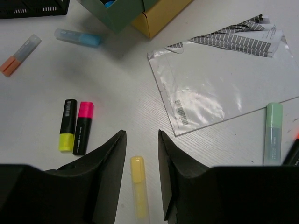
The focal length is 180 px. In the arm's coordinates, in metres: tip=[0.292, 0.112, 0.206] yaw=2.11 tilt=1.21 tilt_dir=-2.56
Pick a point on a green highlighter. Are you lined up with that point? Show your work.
Green highlighter: at (273, 132)
Spot straight below the gripper: (159, 157)
Gap right in the image ≈ 0.195 m
Gap up in the image ≈ 0.037 m
Image right, in the arm's axes = (cos(yaw), sin(yaw)) = (cos(2.11), sin(2.11)) = (-0.513, 0.858)
Image up, in the arm's axes = (-sin(yaw), cos(yaw)) = (-0.858, -0.513)
Move = gap right × image right + gap up × image up = 0.195 × (-0.513, 0.858) + 0.037 × (-0.858, -0.513) = (-0.132, 0.148) m
Target = tip + move = (0.292, 0.112) + (-0.132, 0.148) = (0.160, 0.260) m
Length of the move = √((-0.132)² + 0.148²) = 0.198 m
Lined up (within 0.02 m)? 0.198 ≥ 0.02, so no
